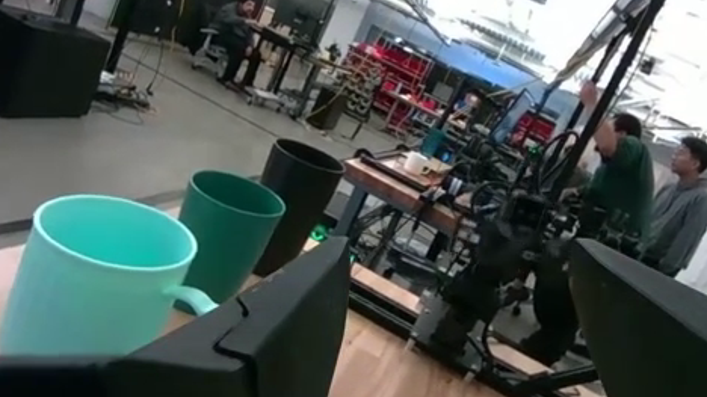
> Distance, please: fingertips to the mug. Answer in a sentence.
The mug is located 23.0 cm from the end effector's fingertips.
